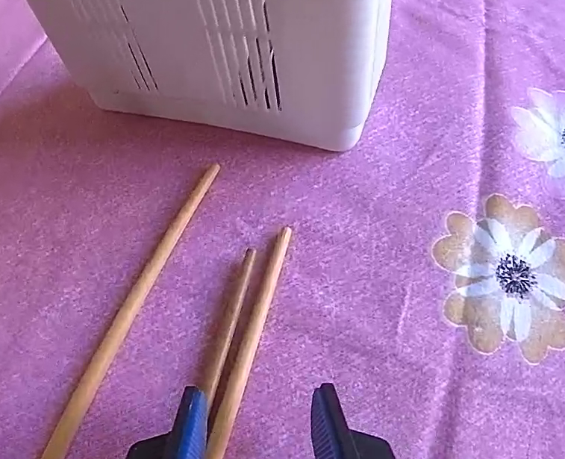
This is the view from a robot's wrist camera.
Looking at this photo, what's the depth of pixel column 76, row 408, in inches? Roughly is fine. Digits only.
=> 5
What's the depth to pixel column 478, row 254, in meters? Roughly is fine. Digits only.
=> 0.16
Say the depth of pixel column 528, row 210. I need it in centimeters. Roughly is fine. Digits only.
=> 17
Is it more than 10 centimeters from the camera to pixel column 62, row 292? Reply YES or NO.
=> YES.
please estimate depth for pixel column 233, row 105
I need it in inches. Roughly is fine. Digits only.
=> 7
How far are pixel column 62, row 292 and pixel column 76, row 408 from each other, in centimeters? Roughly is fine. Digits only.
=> 5
